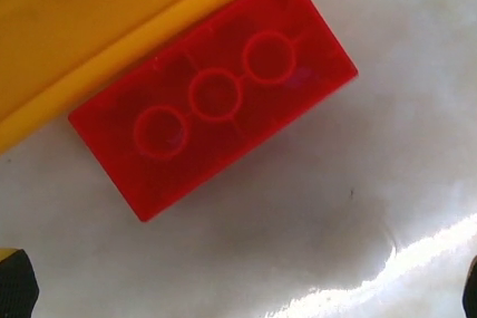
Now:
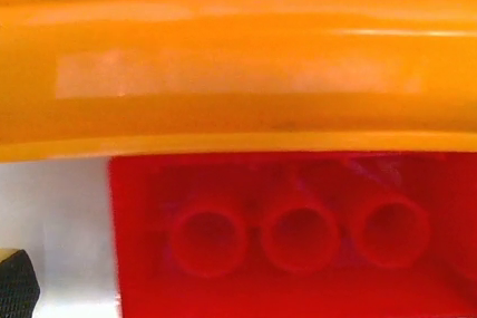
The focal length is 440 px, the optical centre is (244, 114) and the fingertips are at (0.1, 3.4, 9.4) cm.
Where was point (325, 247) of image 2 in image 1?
[236, 90]
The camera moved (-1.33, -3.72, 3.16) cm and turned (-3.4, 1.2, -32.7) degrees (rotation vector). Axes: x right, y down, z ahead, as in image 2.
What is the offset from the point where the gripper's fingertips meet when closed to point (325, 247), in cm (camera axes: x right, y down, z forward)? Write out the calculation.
Match in image 1: (236, 90)
Lens distortion: small
With the camera's turn undone = (236, 90) rotated by (3.4, -1.2, 32.7) degrees = (249, 62)
Parallax in y = 62 − 247 = -185 px
Pixels from centre = 62 − 114 = -52 px
Depth = (focal length × move down − pixels from centre × move ahead) ÷ parallax = (440 × (-3.72) − (-52) × 3.16) ÷ (-185) = (-1636.8 − (-164.32)) ÷ (-185) = -1472.48 ÷ (-185) = 8.0 cm
Right of the camera = (x − centre x) × depth ÷ focal length = (325 − 244) × 8.0 ÷ 440 = 1.5 cm
Down from the camera = (y − centre y) × depth ÷ focal length = (247 − 114) × 8.0 ÷ 440 = 2.4 cm
From the fingertips = (right, down, depth) − fingertips = (1.5, 2.4, 8.0) − (0.1, 3.4, 9.4) = (1.4, -1.0, -1.4) cm
If I closed now, would that point be between the fingertips? maybe
